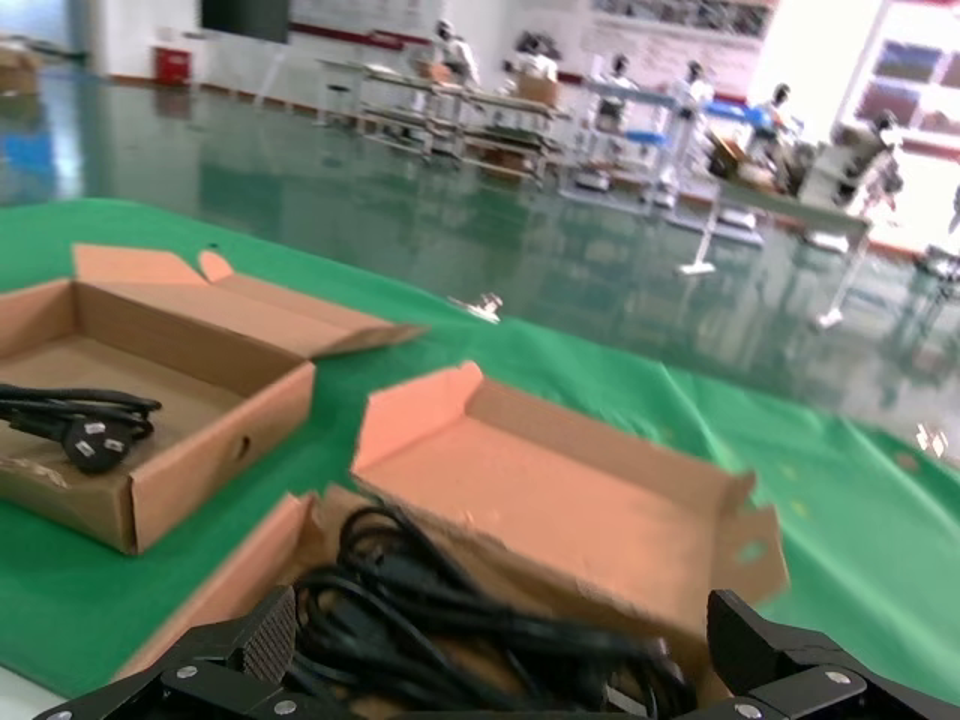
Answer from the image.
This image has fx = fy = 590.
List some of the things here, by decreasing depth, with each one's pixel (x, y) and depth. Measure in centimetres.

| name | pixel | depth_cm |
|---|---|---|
| red box | [173, 66] | 611.2 |
| open cardboard box | [435, 72] | 488.0 |
| open cardboard box | [528, 87] | 460.6 |
| open cardboard box | [227, 356] | 47.8 |
| open cardboard box | [551, 509] | 41.4 |
| black power cable | [96, 431] | 36.9 |
| black power cable | [380, 620] | 29.6 |

